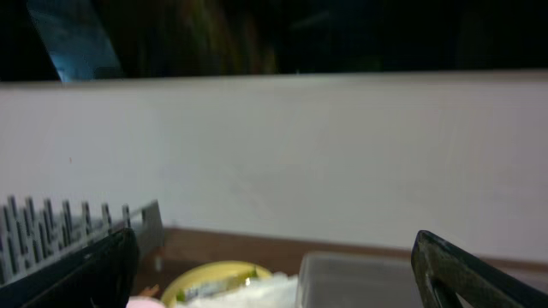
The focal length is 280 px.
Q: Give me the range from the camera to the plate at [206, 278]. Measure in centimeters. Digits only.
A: 48.2
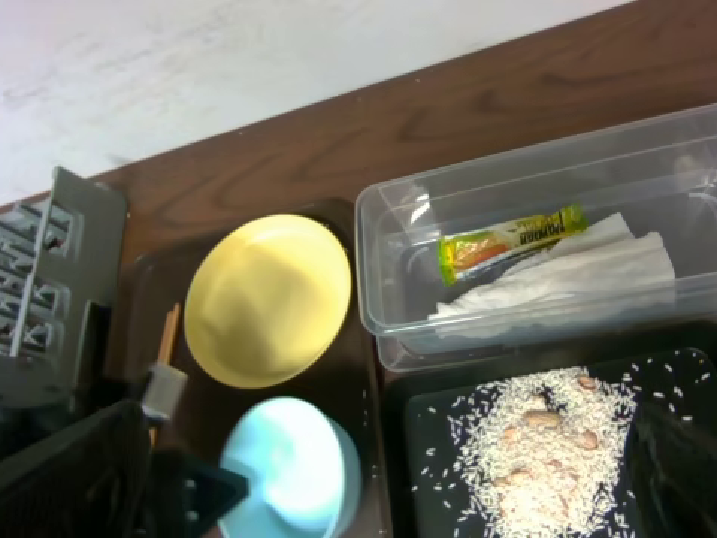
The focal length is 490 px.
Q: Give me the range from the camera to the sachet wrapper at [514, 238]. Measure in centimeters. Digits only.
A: 42.3
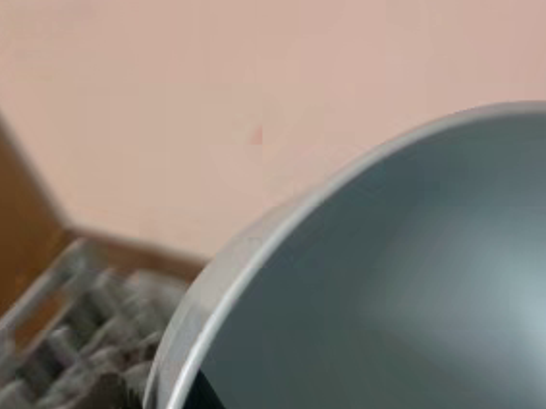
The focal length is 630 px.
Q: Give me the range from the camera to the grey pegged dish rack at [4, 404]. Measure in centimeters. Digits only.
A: 48.5
